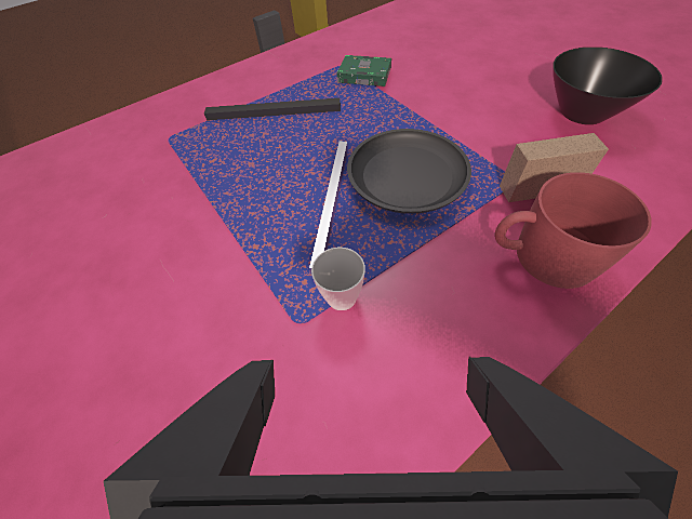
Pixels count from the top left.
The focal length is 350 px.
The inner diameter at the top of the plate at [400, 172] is 5.6 in.
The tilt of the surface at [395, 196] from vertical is 90 deg.
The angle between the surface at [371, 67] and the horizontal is 0 deg.
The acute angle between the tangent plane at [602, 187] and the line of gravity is 1 deg.
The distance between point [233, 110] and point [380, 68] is 9.6 in.
